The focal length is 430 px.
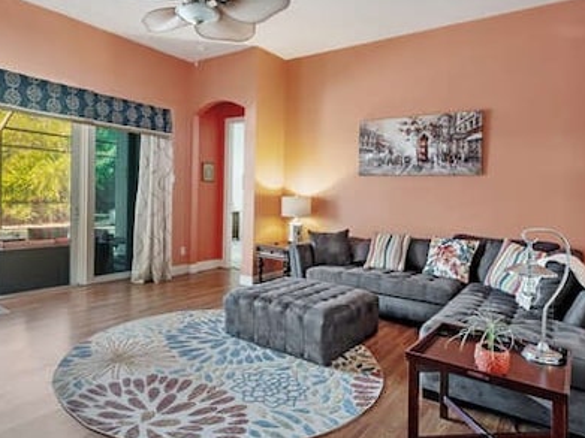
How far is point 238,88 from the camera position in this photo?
5.86 metres

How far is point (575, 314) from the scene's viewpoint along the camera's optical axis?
2921mm

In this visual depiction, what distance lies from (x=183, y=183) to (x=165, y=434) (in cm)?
458

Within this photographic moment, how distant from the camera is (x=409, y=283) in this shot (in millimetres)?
4367

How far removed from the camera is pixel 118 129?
17.4ft

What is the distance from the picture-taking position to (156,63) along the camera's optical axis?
577 centimetres

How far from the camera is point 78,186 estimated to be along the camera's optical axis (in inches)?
212

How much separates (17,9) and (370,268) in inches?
185

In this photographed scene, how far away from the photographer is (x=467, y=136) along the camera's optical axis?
4.92 metres

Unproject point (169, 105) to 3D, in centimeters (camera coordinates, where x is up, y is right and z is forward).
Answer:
(165, -178, 600)

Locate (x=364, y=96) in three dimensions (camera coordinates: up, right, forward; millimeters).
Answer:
(1610, 916, 5614)

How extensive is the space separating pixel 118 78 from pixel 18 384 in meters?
3.90

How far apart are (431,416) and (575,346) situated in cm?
87

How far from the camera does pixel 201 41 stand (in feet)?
17.7

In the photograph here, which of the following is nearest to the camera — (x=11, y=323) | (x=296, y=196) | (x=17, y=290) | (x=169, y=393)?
(x=169, y=393)

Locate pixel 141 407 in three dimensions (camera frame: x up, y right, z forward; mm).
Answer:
(-1107, -900, 2532)

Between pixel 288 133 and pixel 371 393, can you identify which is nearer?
pixel 371 393

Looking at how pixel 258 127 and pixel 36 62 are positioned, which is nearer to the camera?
pixel 36 62

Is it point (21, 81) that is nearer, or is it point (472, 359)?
point (472, 359)

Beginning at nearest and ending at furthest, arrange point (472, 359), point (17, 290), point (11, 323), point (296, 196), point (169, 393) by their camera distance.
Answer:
1. point (472, 359)
2. point (169, 393)
3. point (11, 323)
4. point (17, 290)
5. point (296, 196)

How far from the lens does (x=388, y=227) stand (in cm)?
550

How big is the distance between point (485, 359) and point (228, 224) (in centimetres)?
552

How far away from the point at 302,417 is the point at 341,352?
3.23 feet
